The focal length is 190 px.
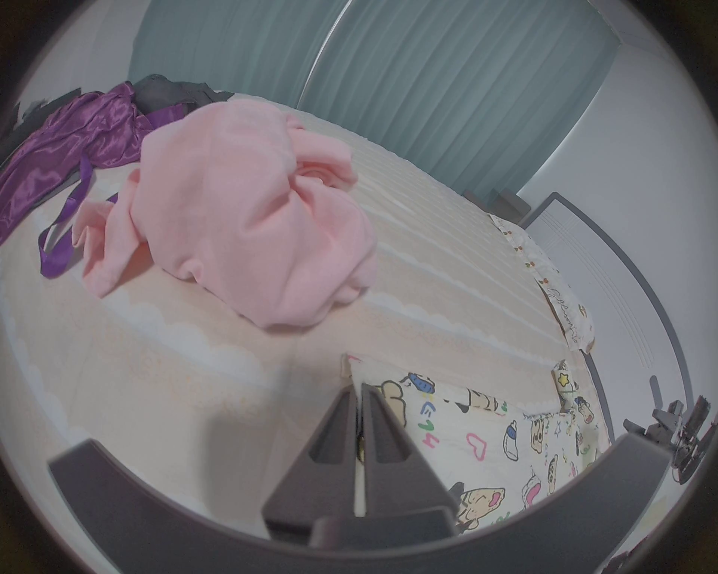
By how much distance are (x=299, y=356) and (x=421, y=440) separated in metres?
0.082

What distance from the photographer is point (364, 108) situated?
2.891ft

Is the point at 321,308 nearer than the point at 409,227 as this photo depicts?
Yes

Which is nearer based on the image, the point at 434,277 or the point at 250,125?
the point at 250,125

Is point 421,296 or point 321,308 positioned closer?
point 321,308

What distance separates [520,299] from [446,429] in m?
0.405

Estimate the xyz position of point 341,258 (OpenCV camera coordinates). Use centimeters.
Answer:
(-0.7, -1.4, 8.9)

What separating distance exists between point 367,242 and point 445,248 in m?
0.238

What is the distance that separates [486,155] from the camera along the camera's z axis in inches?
40.64

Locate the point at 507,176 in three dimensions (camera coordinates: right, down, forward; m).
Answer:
(1.150, -0.846, 1.125)

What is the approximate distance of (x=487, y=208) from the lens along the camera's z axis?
3.667 ft

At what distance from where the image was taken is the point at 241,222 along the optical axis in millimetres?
66

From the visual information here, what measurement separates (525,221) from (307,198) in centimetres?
154.5

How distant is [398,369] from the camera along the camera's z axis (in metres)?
0.116

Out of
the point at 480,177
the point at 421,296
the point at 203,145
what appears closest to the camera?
the point at 203,145

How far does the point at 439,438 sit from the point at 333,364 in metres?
0.076

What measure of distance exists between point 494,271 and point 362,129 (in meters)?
1.150

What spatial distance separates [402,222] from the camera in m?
0.274

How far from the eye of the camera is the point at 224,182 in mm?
65

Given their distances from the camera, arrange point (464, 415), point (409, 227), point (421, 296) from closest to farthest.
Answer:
point (464, 415) < point (421, 296) < point (409, 227)

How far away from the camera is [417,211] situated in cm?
34.5

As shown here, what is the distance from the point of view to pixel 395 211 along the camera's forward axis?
288 millimetres

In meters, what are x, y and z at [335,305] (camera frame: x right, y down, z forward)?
(-0.015, 0.013, 0.130)
